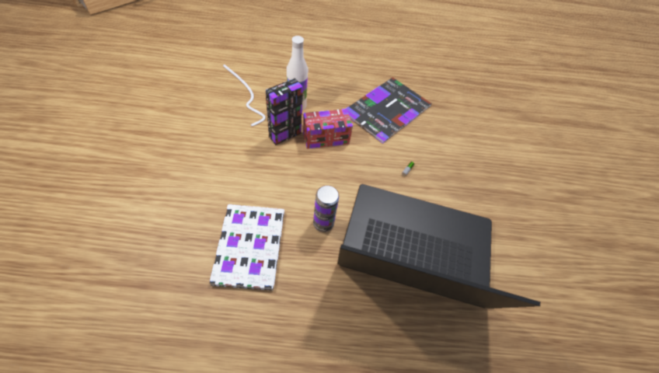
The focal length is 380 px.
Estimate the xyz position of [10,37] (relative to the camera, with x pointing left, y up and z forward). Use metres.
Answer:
(1.051, 0.490, 1.252)

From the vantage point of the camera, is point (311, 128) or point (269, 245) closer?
point (269, 245)

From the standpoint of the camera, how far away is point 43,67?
1186 millimetres

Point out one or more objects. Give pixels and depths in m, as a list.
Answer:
- can (326, 208): 0.843 m
- box (284, 110): 0.997 m
- laptop (423, 246): 0.926 m
- book (387, 109): 1.191 m

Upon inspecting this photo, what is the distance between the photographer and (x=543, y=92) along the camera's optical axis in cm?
131.7

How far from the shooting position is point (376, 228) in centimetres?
94.4

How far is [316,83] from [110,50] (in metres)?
0.691

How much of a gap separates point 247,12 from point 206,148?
2.216 feet

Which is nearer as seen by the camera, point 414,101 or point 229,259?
point 229,259

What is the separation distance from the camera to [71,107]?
110.2 cm

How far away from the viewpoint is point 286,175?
3.374 feet

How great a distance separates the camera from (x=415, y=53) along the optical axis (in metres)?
1.385

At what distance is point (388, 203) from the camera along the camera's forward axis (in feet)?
3.247

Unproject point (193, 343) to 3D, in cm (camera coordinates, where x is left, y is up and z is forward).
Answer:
(27.7, -31.8, 77.2)

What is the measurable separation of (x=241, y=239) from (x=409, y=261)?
402mm

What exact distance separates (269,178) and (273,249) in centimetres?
21.4

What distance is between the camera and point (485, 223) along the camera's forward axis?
38.55 inches

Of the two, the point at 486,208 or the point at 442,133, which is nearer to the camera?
the point at 486,208
